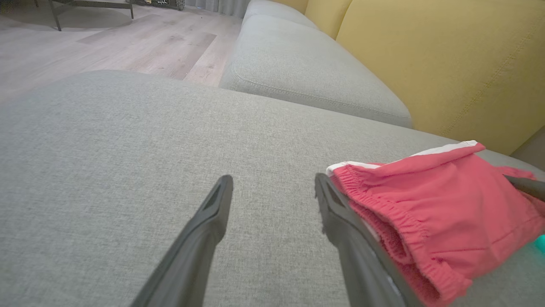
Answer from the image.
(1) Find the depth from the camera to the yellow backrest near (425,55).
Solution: 0.640 m.
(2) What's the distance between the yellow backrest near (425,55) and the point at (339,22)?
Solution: 0.953 m.
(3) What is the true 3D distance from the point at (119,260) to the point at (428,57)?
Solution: 0.862 m.
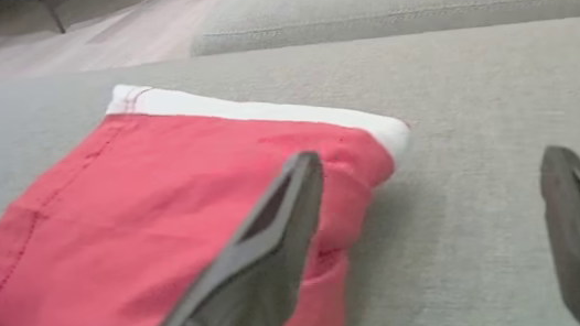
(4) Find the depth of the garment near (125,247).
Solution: 0.207 m.
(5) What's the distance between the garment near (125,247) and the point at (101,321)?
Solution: 0.030 m.
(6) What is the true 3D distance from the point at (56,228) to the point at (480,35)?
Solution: 0.294 m.
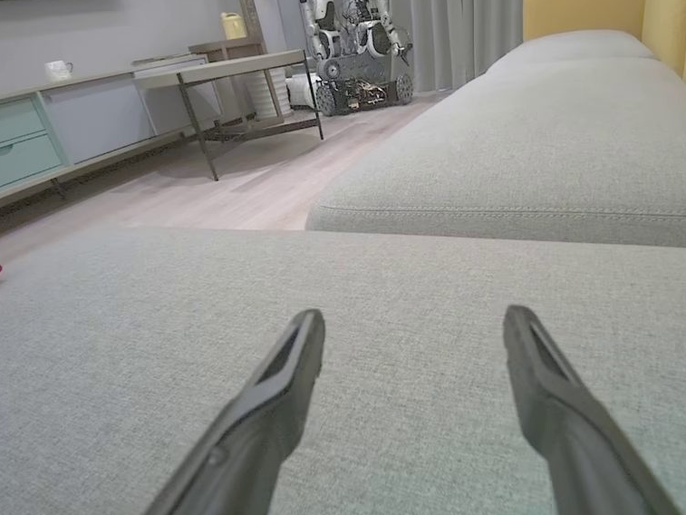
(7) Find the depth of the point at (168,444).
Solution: 0.190 m.
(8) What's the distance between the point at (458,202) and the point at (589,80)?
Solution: 0.597 m.
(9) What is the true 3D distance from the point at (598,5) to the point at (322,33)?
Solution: 1.965 m.
